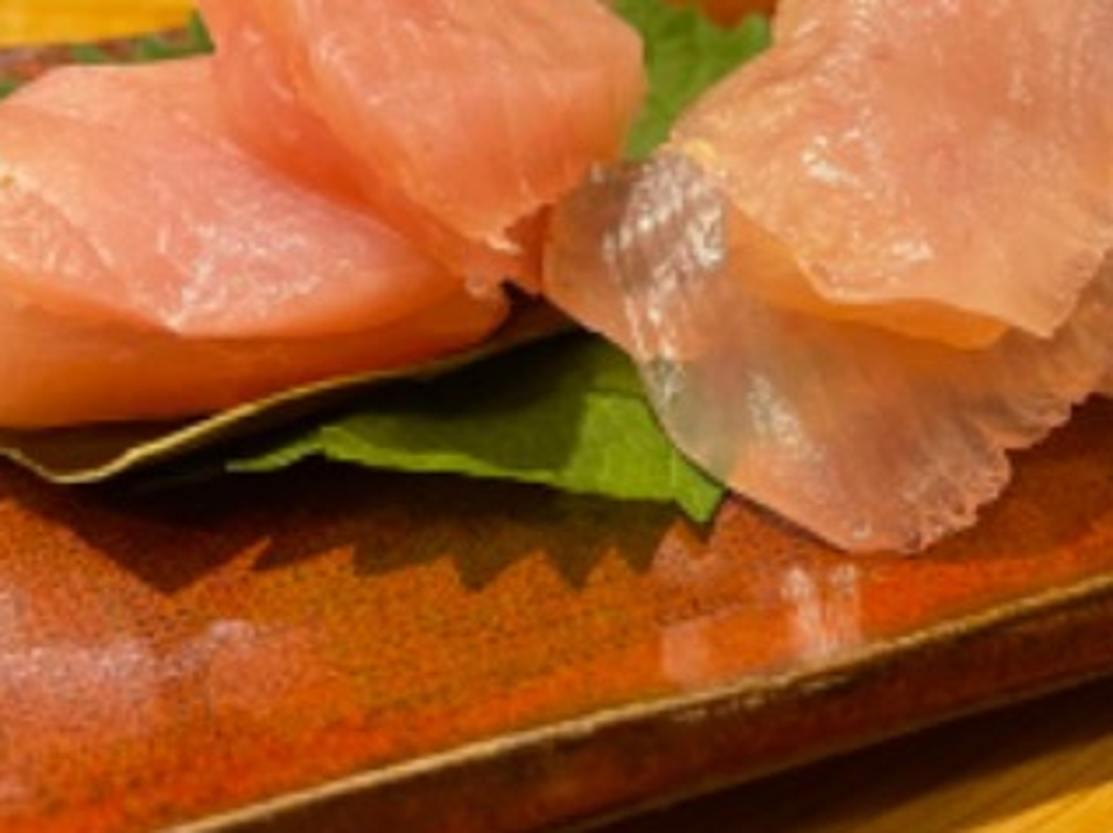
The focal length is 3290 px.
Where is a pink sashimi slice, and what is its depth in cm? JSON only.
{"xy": [113, 362], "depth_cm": 32.1}
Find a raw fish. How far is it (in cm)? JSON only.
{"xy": [897, 239], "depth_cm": 33.0}
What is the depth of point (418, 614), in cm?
31.3
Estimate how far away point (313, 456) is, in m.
0.329
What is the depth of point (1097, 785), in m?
0.319
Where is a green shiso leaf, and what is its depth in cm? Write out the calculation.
Location: (516, 428)
Endpoints: (236, 456), (722, 491)
Size in the image = √((722 − 236)² + (491 − 456)²) = 487 px
Physical size ≈ 4.9 cm
Depth = focal length × physical size ÷ size in the image = 3290 × 4.9 ÷ 487 = 33.1 cm
